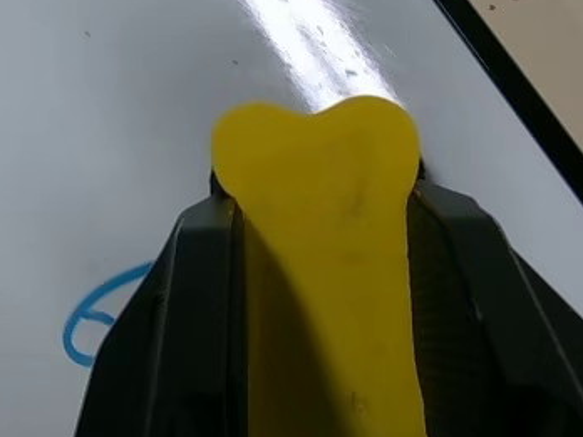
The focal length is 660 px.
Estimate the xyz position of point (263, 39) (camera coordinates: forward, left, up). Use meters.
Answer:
(0.120, 0.005, 0.033)

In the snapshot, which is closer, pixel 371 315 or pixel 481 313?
pixel 481 313

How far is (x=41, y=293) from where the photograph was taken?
0.127 m

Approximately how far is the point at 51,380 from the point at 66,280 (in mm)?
19

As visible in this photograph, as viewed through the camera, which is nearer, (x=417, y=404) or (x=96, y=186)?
(x=417, y=404)

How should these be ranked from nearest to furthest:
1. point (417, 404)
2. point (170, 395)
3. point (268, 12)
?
point (170, 395)
point (417, 404)
point (268, 12)

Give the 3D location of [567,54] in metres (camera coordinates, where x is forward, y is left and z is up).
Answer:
(0.116, -0.049, 0.029)

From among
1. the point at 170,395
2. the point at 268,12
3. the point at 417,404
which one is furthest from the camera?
the point at 268,12

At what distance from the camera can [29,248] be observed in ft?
0.420

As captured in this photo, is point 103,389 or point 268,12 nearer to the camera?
point 103,389

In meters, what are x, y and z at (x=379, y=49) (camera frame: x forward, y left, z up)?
(0.117, -0.016, 0.030)

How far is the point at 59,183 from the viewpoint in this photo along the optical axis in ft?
0.418

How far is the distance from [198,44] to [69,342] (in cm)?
6.1

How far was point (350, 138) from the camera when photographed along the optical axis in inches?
3.75

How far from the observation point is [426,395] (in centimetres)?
9.0

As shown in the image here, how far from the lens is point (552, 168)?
111 millimetres

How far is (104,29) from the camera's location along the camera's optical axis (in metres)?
0.127

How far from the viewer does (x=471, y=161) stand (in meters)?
0.113

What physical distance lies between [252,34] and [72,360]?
70 mm

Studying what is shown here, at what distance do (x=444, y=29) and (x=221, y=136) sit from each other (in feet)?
0.155

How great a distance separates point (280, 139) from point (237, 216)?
0.52 inches

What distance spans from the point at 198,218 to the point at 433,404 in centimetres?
3.8

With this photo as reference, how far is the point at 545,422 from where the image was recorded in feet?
0.214
